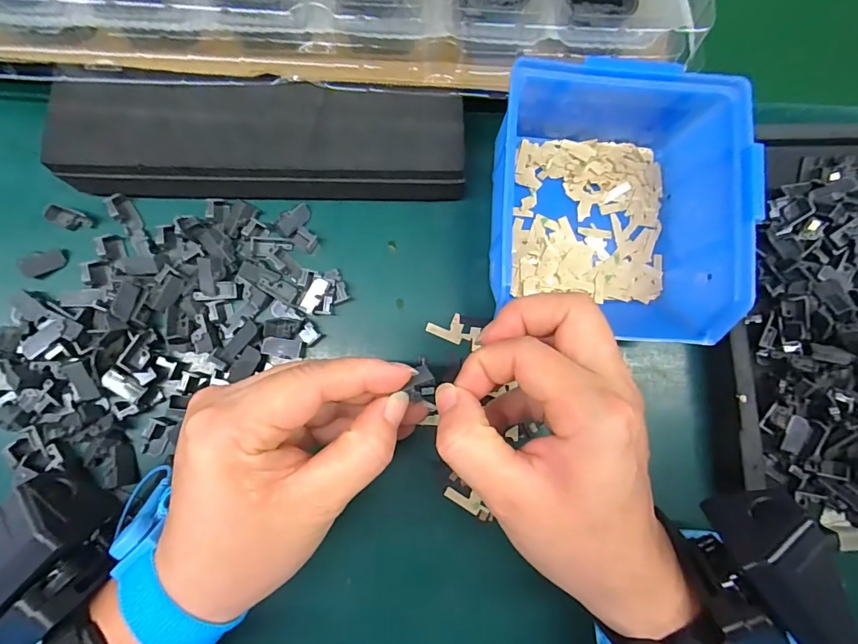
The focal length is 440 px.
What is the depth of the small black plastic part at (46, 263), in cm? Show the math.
Endpoints: (21, 272), (68, 253)
True size: about 2.9 cm
Size in the image = sqrt((68 - 21)^2 + (272 - 253)^2) = 51 px
Depth = focal length * true size / size in the image = 440 * 2.9 / 51 = 25.0 cm
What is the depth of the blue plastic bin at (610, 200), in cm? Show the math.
Endpoints: (626, 60), (626, 341)
True size: about 15.3 cm
Size in the image = 341 - 60 = 281 px
Depth = focal length * true size / size in the image = 440 * 15.3 / 281 = 24.0 cm
